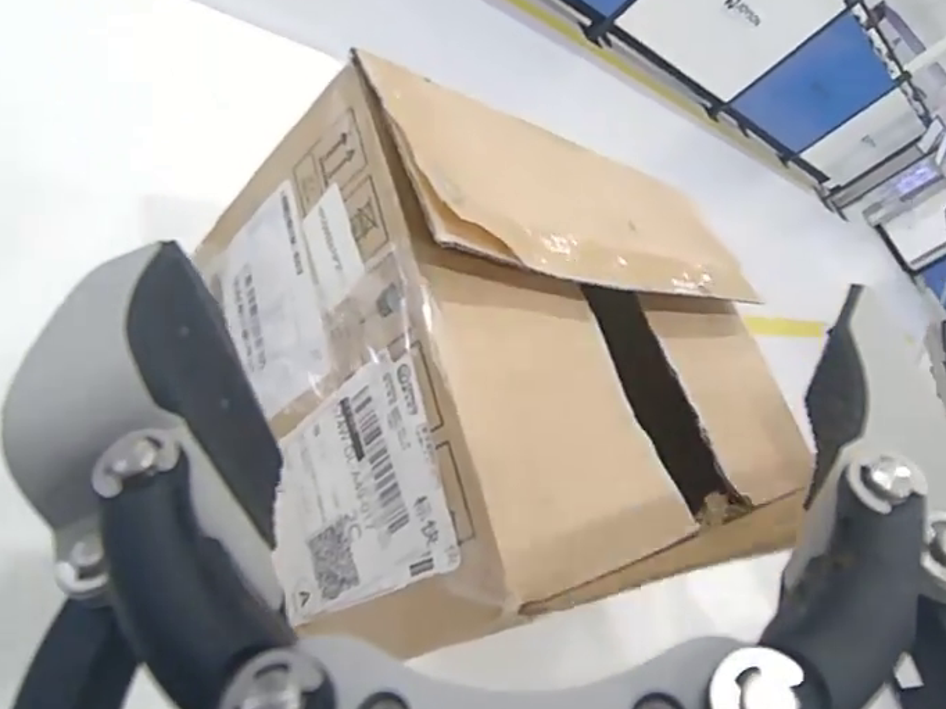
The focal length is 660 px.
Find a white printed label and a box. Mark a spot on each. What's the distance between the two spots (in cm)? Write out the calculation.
White printed label: at (362, 520), depth ≈ 25.1 cm
Box: at (511, 379), depth ≈ 25.9 cm
Offset across the image ≈ 7.8 cm
Depth offset = 25.9 − 25.1 = 0.8 cm
Distance = √(offset across the image² + depth offset²) = √(7.8² + 0.8²) = 7.8 cm
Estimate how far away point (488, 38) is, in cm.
247.0
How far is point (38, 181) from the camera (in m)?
0.329
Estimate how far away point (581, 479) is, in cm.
25.4
